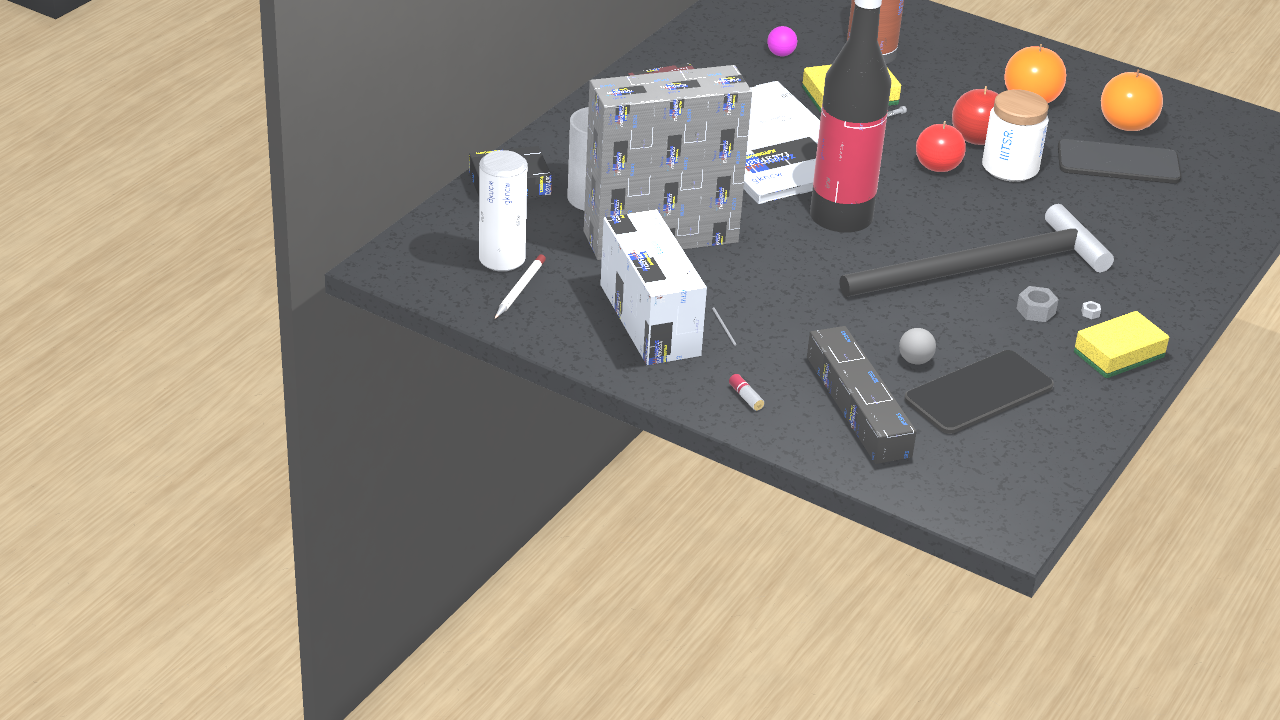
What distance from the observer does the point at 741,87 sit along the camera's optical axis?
2.45 meters

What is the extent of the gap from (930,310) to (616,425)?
1.04 metres

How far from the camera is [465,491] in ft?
10.08

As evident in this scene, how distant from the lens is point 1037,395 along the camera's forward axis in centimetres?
235.5

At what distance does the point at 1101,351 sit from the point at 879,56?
41.9 centimetres

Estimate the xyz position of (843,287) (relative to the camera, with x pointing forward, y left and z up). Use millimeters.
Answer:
(2487, -231, 82)

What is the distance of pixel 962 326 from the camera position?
2.46 metres

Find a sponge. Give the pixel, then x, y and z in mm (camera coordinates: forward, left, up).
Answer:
(1121, 344), at (2392, -525, 17)

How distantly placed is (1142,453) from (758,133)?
1137mm

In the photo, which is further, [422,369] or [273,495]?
[273,495]

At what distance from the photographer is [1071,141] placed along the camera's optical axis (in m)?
2.77

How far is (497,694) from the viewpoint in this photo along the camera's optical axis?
3.06m

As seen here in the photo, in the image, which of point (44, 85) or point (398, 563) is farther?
point (44, 85)

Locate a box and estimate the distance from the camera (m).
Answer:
(861,395), 2.285 m

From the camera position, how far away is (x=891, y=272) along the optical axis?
2.49 m

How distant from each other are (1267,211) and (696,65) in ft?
2.48

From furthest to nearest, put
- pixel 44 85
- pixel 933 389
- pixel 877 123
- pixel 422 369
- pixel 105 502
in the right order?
1. pixel 44 85
2. pixel 105 502
3. pixel 422 369
4. pixel 877 123
5. pixel 933 389

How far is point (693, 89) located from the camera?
2.44m

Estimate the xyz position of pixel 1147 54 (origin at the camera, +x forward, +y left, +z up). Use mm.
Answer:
(4634, -1073, 646)
